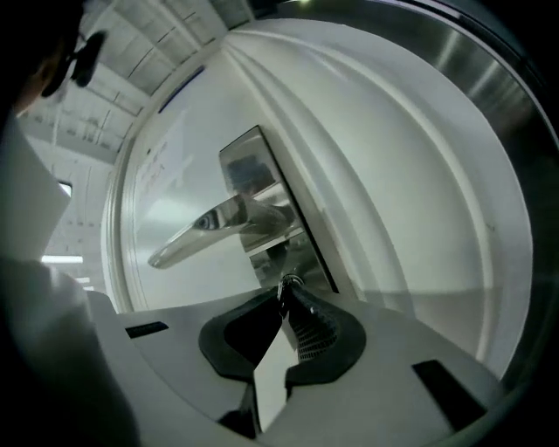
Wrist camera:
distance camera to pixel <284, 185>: 13 centimeters
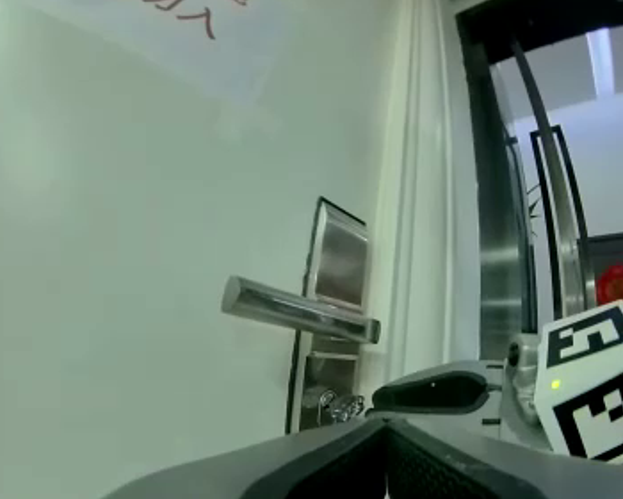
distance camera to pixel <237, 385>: 20 centimeters
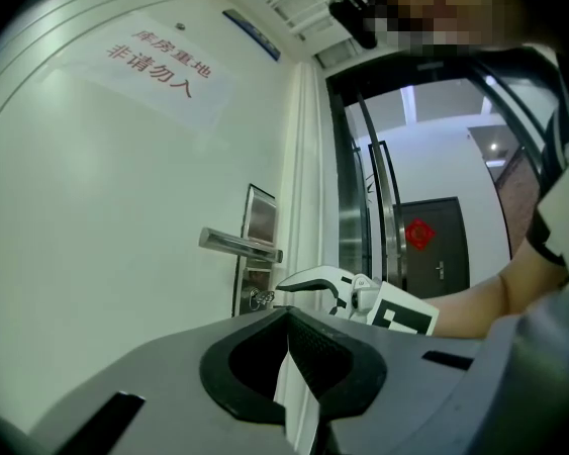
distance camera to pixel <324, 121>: 66 centimeters
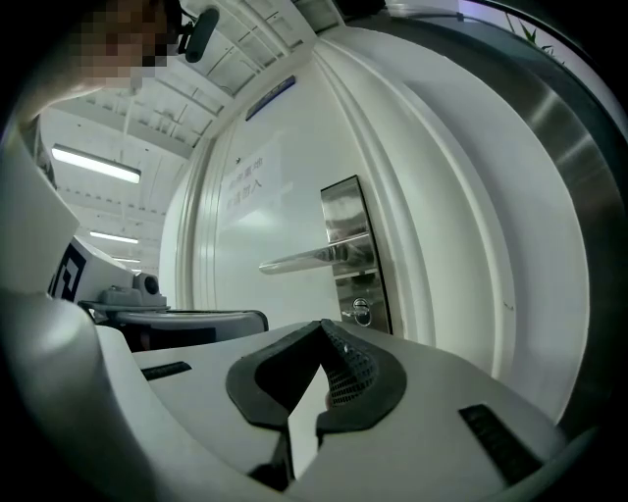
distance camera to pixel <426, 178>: 14 centimeters
